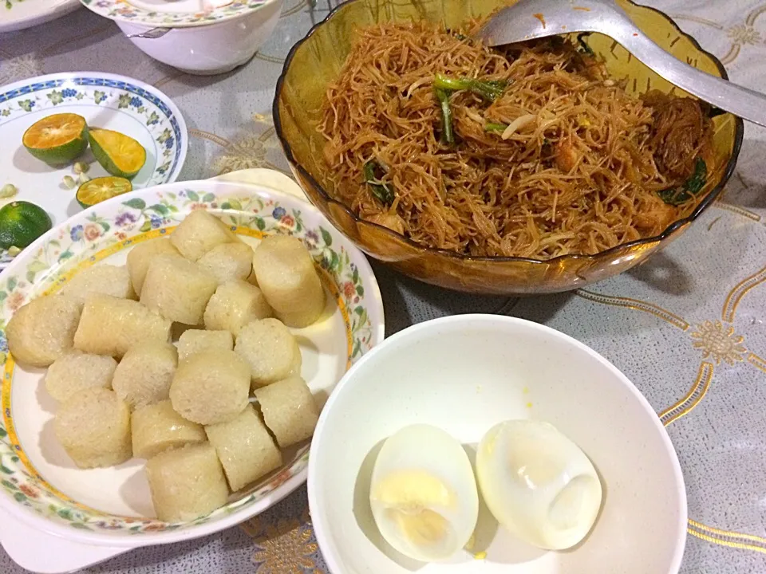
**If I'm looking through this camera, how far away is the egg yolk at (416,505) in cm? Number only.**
28.0

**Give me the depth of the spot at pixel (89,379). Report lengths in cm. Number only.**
35.9

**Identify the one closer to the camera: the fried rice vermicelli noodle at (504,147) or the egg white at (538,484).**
egg white

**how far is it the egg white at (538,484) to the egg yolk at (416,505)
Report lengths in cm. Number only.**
4.7

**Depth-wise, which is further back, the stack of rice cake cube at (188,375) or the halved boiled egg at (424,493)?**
stack of rice cake cube

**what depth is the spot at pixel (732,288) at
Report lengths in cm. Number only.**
40.8

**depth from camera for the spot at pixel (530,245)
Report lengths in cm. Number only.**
35.9

